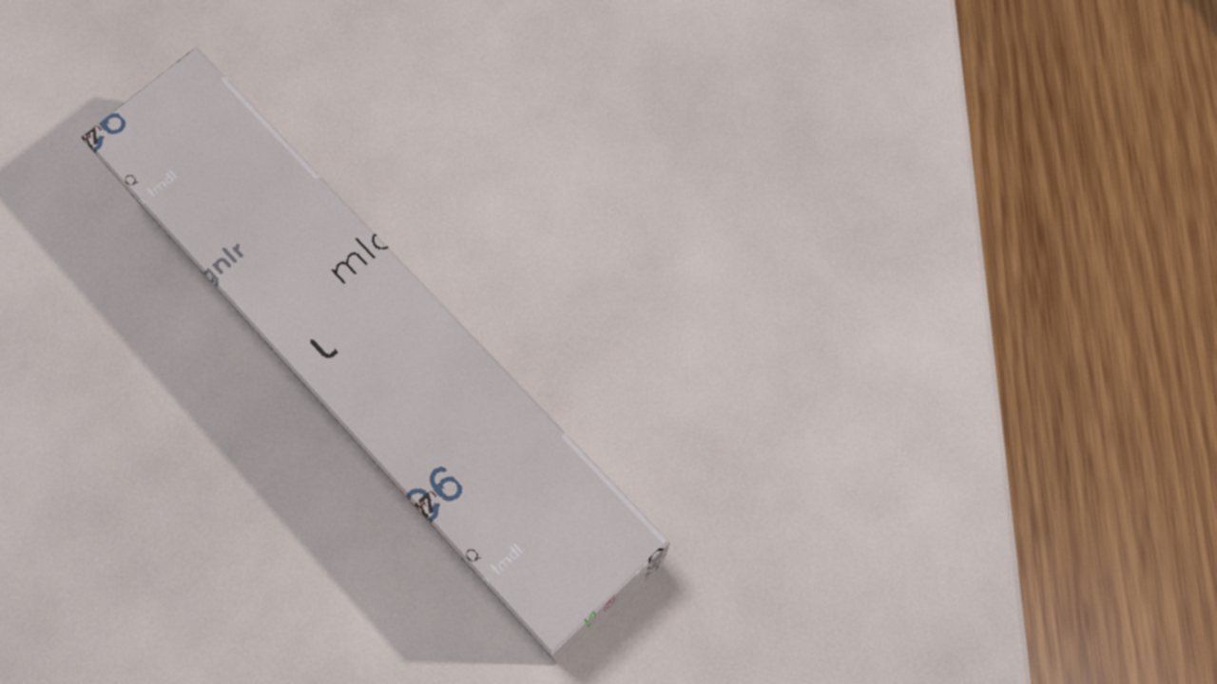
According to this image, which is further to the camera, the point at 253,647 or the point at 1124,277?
the point at 1124,277

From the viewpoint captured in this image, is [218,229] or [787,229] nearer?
[218,229]

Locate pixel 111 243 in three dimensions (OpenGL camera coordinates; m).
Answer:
(-0.147, 0.029, -0.394)

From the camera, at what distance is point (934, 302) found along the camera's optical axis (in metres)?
0.389

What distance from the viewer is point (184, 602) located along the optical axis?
1.194ft

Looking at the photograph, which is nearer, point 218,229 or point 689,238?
point 218,229

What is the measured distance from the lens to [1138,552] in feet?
4.141

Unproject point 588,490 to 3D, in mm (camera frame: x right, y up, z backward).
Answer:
(-5, -37, -327)

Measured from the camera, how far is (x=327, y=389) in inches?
13.16

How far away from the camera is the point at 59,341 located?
385mm

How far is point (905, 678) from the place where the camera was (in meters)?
0.358

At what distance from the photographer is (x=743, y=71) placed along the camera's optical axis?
0.410 m

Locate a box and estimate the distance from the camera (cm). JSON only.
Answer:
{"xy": [381, 354], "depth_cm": 33.7}

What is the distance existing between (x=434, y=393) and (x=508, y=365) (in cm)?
5.2

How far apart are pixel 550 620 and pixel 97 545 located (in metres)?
0.137

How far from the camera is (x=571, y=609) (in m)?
0.319

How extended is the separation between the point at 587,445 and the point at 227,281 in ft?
0.354

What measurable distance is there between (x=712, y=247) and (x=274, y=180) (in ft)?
0.417
